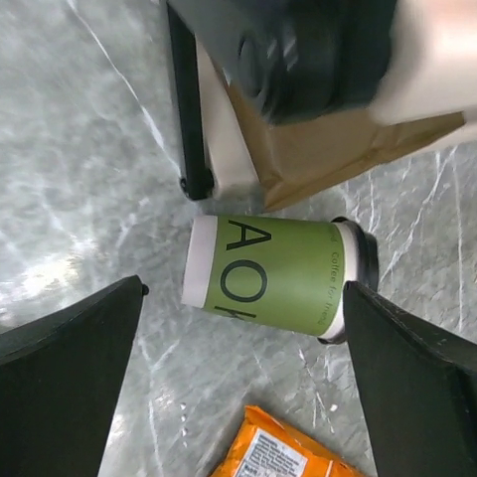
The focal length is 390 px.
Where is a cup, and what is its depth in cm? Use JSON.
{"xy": [264, 270], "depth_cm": 23.5}
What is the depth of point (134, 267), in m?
0.28
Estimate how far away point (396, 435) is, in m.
0.09
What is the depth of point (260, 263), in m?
0.23
